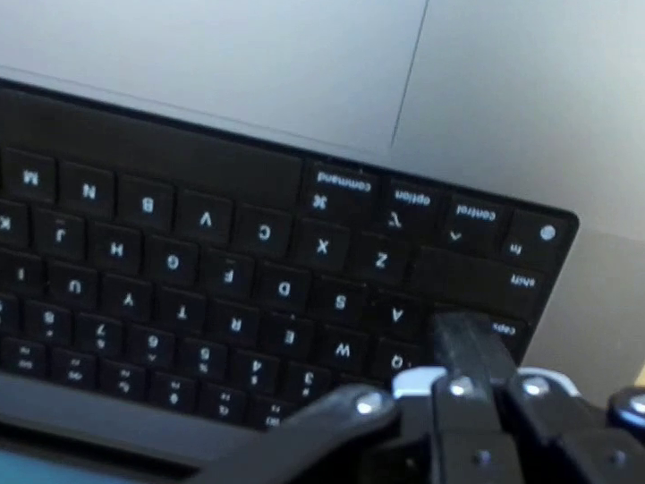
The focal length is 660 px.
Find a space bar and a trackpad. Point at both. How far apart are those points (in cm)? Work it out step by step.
Space bar: at (80, 133), depth: about 20.0 cm
Trackpad: at (264, 44), depth: about 18.1 cm
Difference across the image: about 6.2 cm
Depth difference = 20.0 - 18.1 = 1.9 cm
Total distance = sqrt(difference across the image^2 + depth difference^2) = sqrt(6.2^2 + 1.9^2) = 6.5 cm
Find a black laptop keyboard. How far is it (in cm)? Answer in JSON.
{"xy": [33, 233], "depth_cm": 22.1}
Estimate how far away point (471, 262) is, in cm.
20.7
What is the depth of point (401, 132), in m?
0.19
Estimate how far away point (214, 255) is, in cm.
21.6
